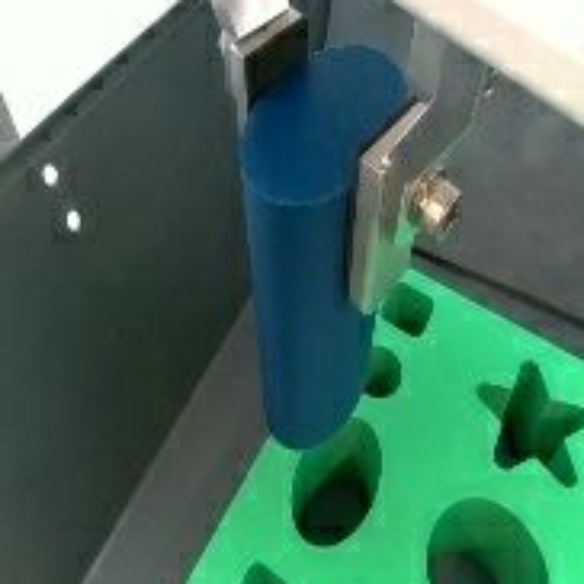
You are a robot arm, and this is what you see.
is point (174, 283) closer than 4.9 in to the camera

No

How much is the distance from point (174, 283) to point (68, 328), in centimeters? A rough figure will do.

Roughly 7 cm

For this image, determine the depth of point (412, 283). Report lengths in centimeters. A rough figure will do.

Roughly 30 cm

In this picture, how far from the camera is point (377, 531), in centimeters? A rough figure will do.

Roughly 22 cm

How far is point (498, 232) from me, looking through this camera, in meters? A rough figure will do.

Roughly 0.36 m

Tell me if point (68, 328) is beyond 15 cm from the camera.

Yes

